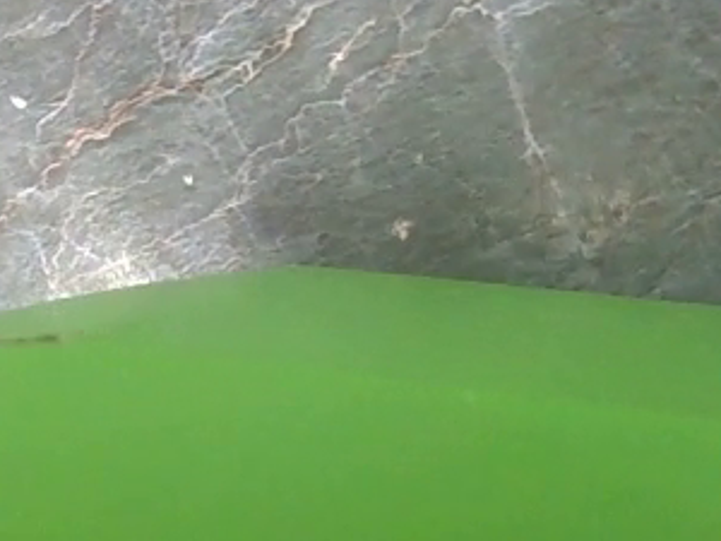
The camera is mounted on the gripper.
the point at (x=224, y=200) depth (from camera): 147 mm.
the point at (x=176, y=54) depth value: 145 mm.
the point at (x=409, y=162) distance from lens: 147 mm.
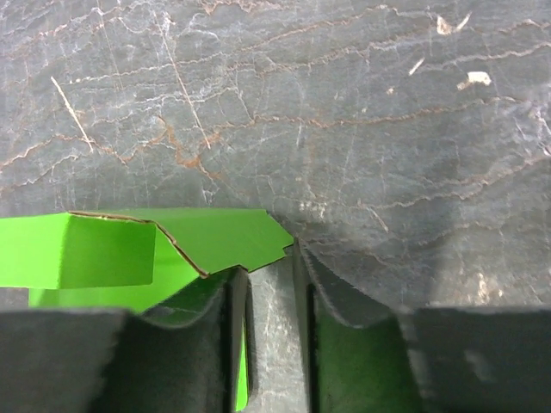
the point at (x=342, y=176) depth (from camera): 147 mm.
the point at (x=329, y=370) depth value: 63 mm.
the point at (x=72, y=119) distance from lens: 220 mm.
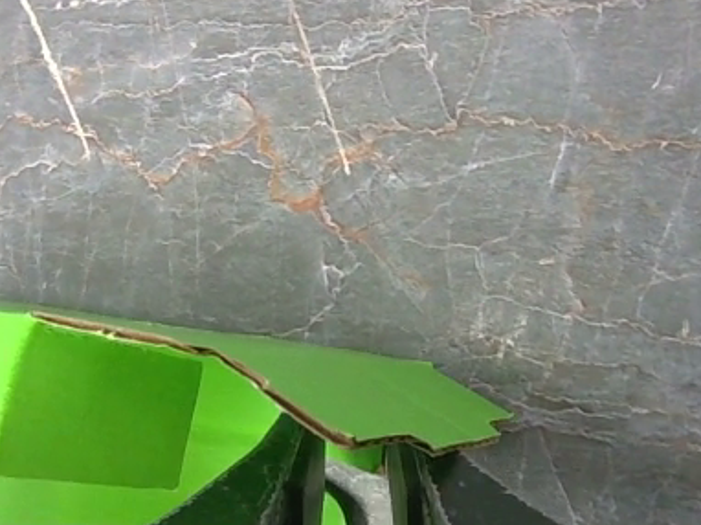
the point at (x=4, y=452) depth (from camera): 99 mm.
the point at (x=641, y=355) depth value: 135 mm.
the point at (x=270, y=439) distance from lens: 114 mm.
